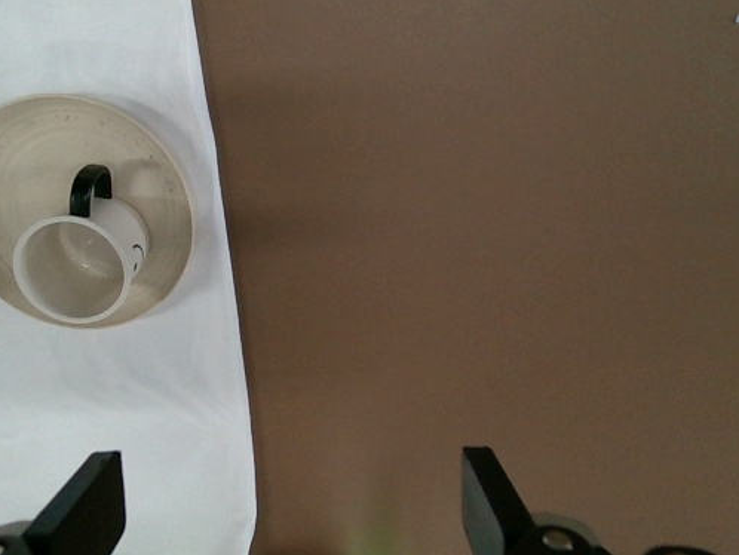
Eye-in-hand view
From where the camera stands, is point <386, 536> or point <448, 318> closer?

point <448, 318>

From where the camera stands, is point <138, 193> or point <497, 361> closer?

point <138, 193>

From where the camera stands, is point <43, 537> or point <561, 291> closer?

point <43, 537>

Calculate the distance from point <561, 291> to point <573, 328>. Use metres. Digits only.

0.047

Tell me how far into the scene point <573, 328> sits, measured from the camera. Use metres. Digits only.

0.623

How far apart, point to point, are point <497, 361> and point <386, 536>? Use metres. Digits only.

0.270

